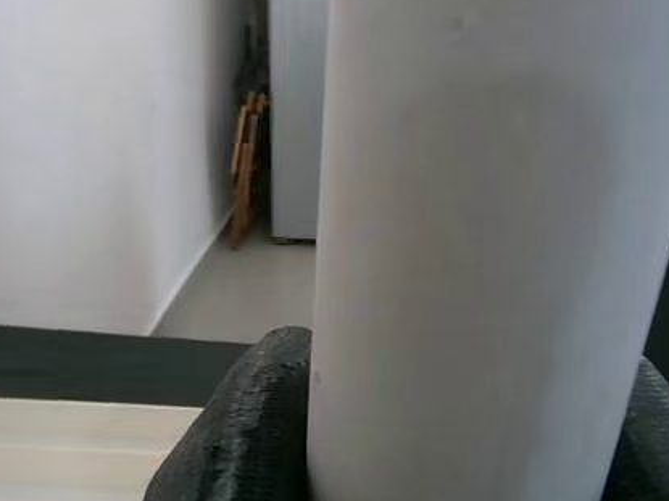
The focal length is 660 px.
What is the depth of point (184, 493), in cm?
6.0
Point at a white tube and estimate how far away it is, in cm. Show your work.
Position in the image: (531, 31)
Edge pixels: (319, 260), (659, 278)
Size in the image = √((659 − 319)² + (278 − 260)²) = 340 px
Actual size ≈ 3.0 cm
Depth = focal length × actual size / size in the image = 660 × 3.0 / 340 = 5.8 cm
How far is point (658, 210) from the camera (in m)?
0.057
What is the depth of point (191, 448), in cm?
6.6
